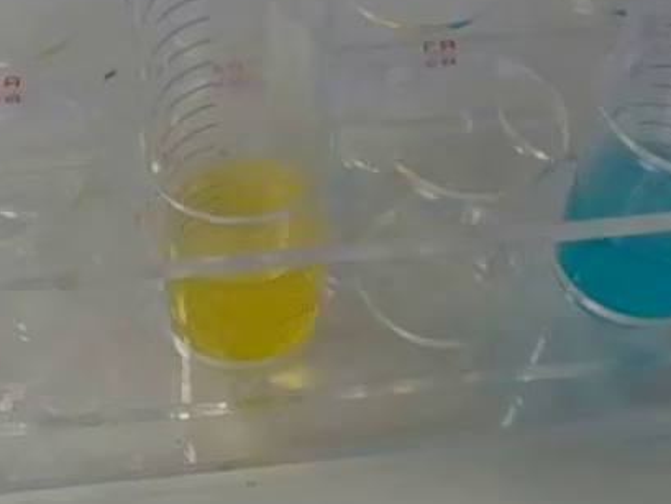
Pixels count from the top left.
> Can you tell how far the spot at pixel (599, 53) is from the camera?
11.4 in.
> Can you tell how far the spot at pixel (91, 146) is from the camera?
10.1 in.
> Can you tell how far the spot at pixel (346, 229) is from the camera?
9.8 in.
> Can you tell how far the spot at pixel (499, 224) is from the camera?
9.9 in.
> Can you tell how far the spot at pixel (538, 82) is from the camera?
11.1 in.
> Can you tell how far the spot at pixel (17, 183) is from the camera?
9.8 in.
